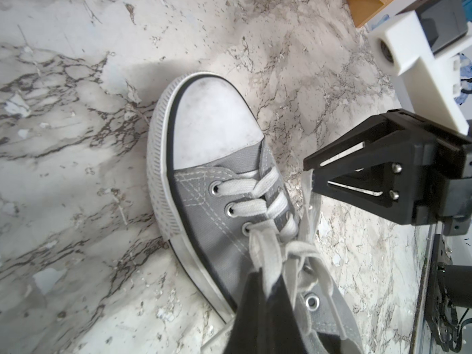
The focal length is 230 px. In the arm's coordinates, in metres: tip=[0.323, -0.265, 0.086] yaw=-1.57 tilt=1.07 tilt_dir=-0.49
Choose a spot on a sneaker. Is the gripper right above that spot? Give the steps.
Sneaker: at (219, 196)
Spot straight below the gripper: (204, 278)
Error right in the picture ≈ -0.003 m
Error up in the picture ≈ 0.041 m
Picture right, in the arm's axes = (cos(yaw), sin(yaw)) = (cos(-1.57), sin(-1.57)) = (0.001, -1.000)
Picture up, in the arm's axes = (-sin(yaw), cos(yaw)) = (1.000, 0.001)
Move = error right × picture right + error up × picture up = -0.003 × (0.001, -1.000) + 0.041 × (1.000, 0.001) = (0.041, 0.003) m
New position = tip + move = (0.323, -0.265) + (0.041, 0.003) = (0.364, -0.262) m
Length of the move = √(0.041² + 0.003²) = 0.041 m
Lined up (within 0.02 m)? 0.041 ≥ 0.02, so no
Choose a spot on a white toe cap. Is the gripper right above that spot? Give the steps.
White toe cap: at (215, 128)
Spot straight below the gripper: (204, 278)
Error right in the picture ≈ -0.014 m (measured parallel to the ground, though from here the point appears right of the landing spot)
Error up in the picture ≈ 0.076 m
Picture right, in the arm's axes = (cos(yaw), sin(yaw)) = (cos(-1.57), sin(-1.57)) = (0.001, -1.000)
Picture up, in the arm's axes = (-sin(yaw), cos(yaw)) = (1.000, 0.001)
Move = error right × picture right + error up × picture up = -0.014 × (0.001, -1.000) + 0.076 × (1.000, 0.001) = (0.076, 0.014) m
New position = tip + move = (0.323, -0.265) + (0.076, 0.014) = (0.399, -0.251) m
Length of the move = √(0.076² + 0.014²) = 0.077 m
Lined up (within 0.02 m)? 0.077 ≥ 0.02, so no
